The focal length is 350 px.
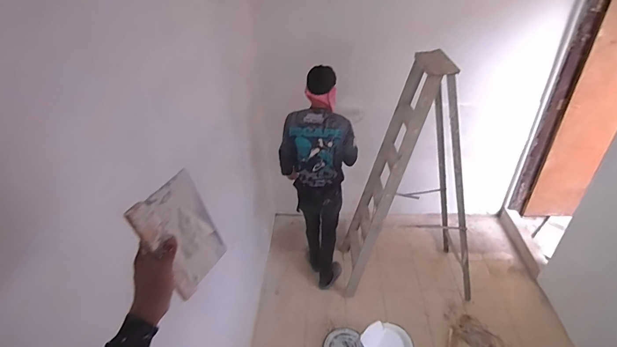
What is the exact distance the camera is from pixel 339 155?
8.254 feet

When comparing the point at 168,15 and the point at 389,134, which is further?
the point at 389,134

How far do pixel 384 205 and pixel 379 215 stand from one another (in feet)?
0.284

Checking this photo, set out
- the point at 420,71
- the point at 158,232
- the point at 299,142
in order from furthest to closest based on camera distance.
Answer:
the point at 299,142 → the point at 420,71 → the point at 158,232

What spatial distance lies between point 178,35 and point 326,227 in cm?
186.6

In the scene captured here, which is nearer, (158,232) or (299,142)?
(158,232)

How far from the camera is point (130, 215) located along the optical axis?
1.617 ft

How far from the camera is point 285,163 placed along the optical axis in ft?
8.506

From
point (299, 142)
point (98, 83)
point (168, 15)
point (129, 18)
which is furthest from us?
point (299, 142)

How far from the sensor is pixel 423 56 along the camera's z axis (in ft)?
7.241

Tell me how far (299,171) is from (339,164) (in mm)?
287

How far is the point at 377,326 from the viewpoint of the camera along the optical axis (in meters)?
2.449

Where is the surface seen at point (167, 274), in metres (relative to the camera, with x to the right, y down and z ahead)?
(-0.215, 0.154, 0.536)

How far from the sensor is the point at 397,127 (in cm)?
252.7

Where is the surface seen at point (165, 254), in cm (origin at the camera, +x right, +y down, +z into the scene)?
(-22.0, 12.4, 53.8)

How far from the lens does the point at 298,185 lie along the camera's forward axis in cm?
270.4

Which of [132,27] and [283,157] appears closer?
[132,27]

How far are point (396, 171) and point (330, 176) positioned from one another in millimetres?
477

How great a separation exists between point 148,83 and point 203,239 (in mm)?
1004

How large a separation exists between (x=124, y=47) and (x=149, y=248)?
3.310 ft

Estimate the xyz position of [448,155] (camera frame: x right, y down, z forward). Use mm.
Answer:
(1106, -144, 2771)

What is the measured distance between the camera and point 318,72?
2.368m

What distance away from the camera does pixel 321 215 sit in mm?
2908
